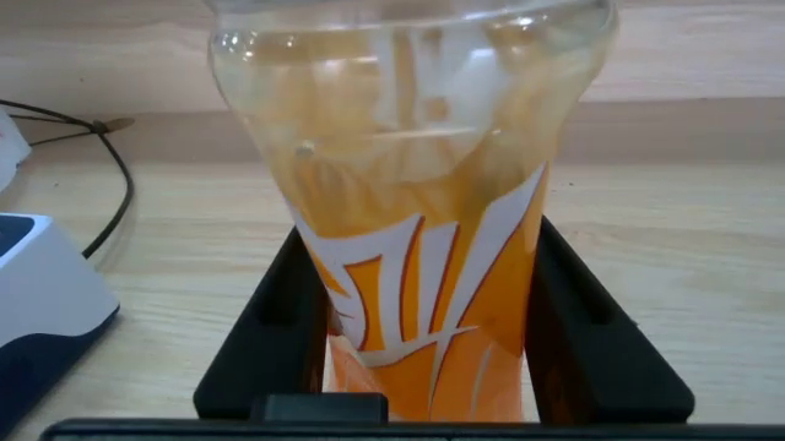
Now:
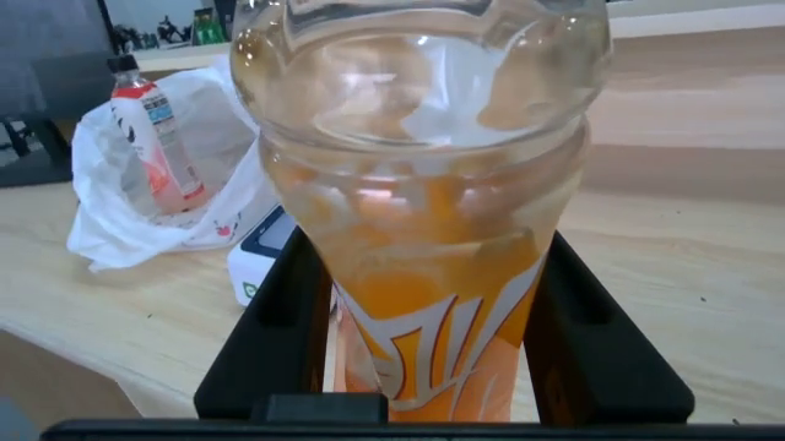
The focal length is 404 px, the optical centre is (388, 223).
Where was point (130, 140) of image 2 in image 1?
out of view
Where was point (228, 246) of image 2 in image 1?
out of view
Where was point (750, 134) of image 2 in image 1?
[640, 83]
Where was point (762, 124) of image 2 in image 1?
[652, 70]
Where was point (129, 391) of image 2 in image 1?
out of view
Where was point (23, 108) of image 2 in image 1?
out of view
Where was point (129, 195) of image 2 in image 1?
out of view
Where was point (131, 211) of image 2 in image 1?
out of view
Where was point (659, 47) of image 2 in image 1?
out of view
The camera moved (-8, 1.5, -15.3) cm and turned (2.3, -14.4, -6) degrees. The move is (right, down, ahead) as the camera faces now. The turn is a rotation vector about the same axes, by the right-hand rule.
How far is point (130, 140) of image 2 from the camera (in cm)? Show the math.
Same point in image 1: out of view, so can't triangulate
Estimated depth: about 52.0 cm
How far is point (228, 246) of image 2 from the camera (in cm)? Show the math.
Same point in image 1: out of view, so can't triangulate
Estimated depth: about 48.3 cm
